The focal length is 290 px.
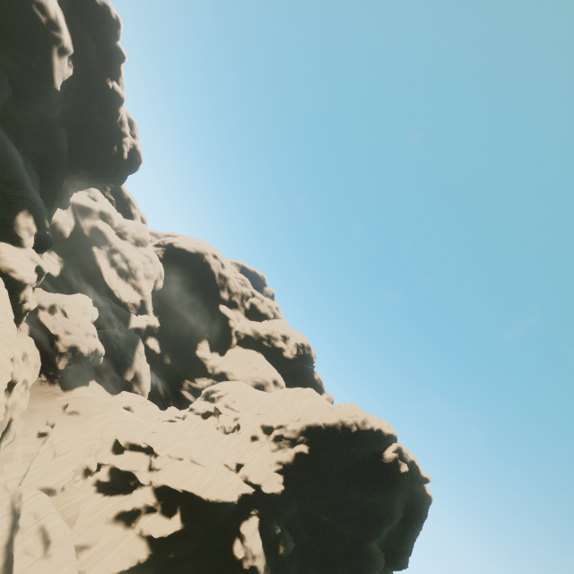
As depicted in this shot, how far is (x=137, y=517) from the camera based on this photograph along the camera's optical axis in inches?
1218

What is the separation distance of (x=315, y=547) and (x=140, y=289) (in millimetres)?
68305

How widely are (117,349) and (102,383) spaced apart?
38.5ft

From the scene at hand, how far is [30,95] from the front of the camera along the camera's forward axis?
37.0m

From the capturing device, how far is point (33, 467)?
107 ft

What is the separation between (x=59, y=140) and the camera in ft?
147

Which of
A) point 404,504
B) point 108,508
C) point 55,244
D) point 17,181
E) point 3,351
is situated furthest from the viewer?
point 55,244

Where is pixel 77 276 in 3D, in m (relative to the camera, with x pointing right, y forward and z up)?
(-52.81, 72.38, 2.60)

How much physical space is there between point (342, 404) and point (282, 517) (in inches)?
694

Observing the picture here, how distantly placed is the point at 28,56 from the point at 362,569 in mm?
81066

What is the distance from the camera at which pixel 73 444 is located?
119 feet

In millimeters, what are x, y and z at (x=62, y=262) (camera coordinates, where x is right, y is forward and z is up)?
(-54699, 69875, 6005)

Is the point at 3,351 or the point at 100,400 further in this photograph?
the point at 100,400

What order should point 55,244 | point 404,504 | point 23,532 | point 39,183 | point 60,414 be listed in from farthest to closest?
1. point 55,244
2. point 404,504
3. point 39,183
4. point 60,414
5. point 23,532

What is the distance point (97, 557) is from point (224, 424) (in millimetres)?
26175

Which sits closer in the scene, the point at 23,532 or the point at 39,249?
the point at 23,532

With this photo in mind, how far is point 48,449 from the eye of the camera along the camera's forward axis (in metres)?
34.8

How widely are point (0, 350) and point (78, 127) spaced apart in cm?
4416

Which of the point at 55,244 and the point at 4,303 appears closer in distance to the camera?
the point at 4,303

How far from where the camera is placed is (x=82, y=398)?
44719 mm

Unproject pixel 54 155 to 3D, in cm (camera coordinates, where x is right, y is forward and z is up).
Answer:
(-3763, 4641, 2125)

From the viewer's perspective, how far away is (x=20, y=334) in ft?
128

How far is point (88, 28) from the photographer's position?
43594mm
